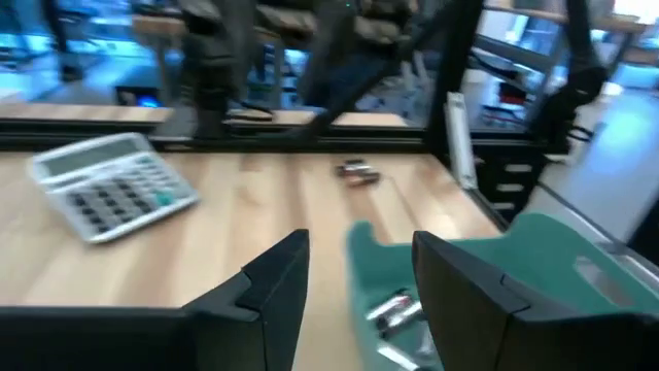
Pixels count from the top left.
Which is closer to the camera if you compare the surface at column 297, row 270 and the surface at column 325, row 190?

I'd say the surface at column 297, row 270.

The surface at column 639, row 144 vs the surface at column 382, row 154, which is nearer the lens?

Should be the surface at column 382, row 154.

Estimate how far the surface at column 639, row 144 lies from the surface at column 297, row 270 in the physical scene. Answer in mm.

roughly 3859 mm

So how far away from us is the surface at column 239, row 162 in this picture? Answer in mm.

I'd say 497 mm.

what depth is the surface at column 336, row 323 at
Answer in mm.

It's 279 mm away.

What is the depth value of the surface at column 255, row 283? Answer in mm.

Approximately 69 mm.

